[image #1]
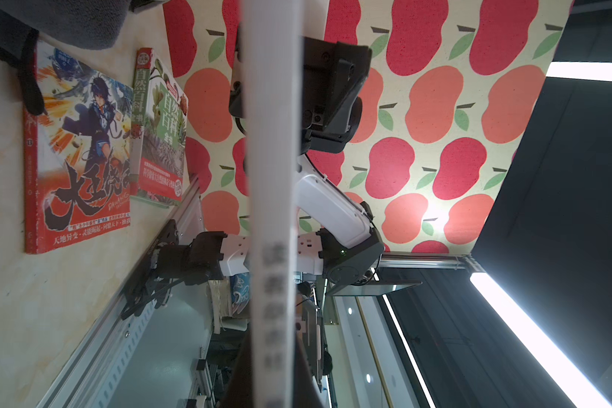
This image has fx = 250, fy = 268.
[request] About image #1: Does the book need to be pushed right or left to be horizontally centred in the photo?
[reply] right
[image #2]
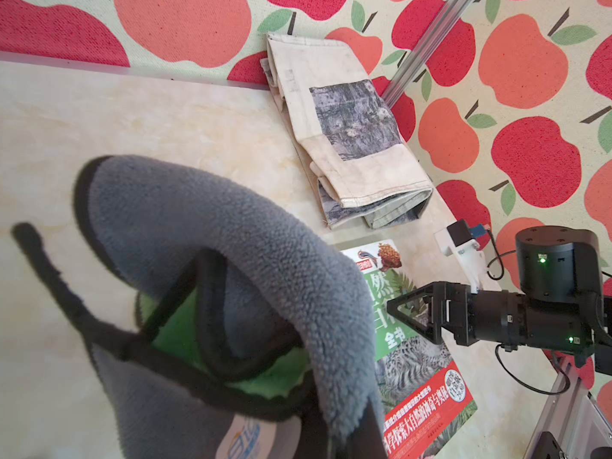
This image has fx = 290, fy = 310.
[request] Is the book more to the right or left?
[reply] right
